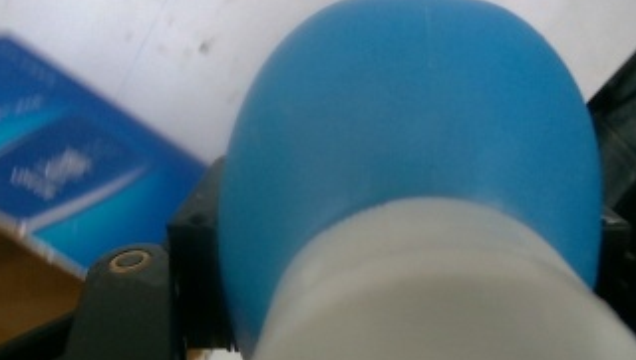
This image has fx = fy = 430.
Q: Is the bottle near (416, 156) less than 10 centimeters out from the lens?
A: Yes
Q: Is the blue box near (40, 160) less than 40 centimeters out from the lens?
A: Yes
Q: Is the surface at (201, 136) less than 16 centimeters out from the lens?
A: No
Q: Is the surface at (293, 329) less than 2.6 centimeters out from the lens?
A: No
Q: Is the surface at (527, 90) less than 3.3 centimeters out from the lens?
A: No
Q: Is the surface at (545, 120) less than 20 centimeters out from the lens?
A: Yes
